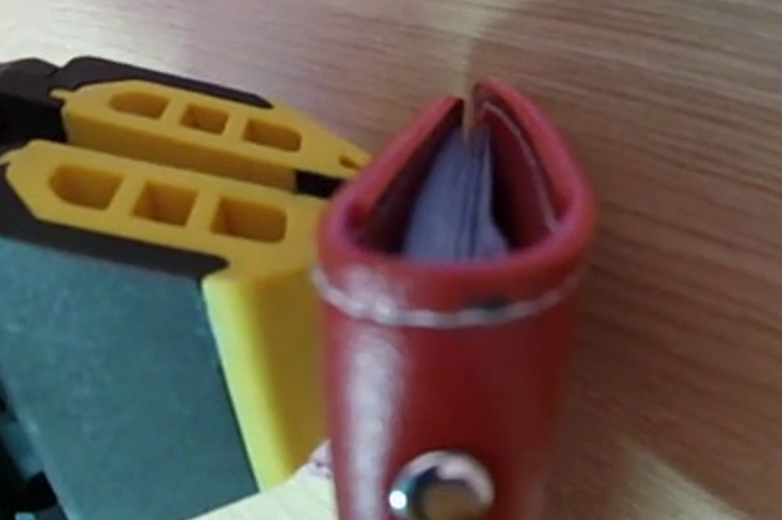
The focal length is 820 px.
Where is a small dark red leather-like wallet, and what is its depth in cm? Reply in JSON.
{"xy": [414, 307], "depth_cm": 4.9}
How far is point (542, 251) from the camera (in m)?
0.051
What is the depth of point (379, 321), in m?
0.049
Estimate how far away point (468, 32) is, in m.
0.122
